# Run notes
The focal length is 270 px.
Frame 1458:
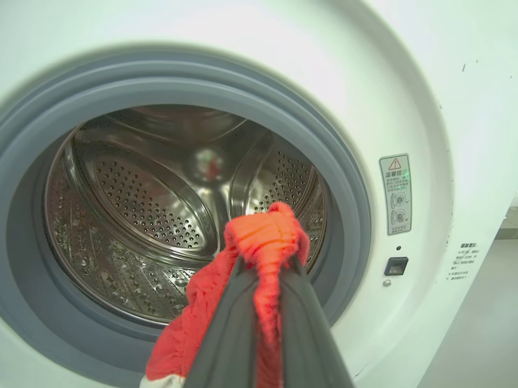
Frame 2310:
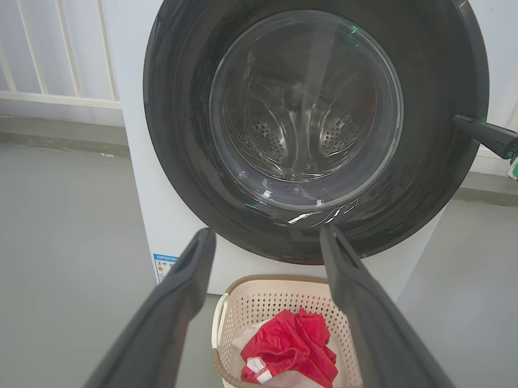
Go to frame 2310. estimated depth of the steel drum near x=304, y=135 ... 46.8cm
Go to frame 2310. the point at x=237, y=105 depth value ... 44.9cm
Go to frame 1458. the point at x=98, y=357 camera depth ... 26.4cm
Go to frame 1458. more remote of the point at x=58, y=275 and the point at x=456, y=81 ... the point at x=58, y=275
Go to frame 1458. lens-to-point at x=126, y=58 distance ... 15.1cm
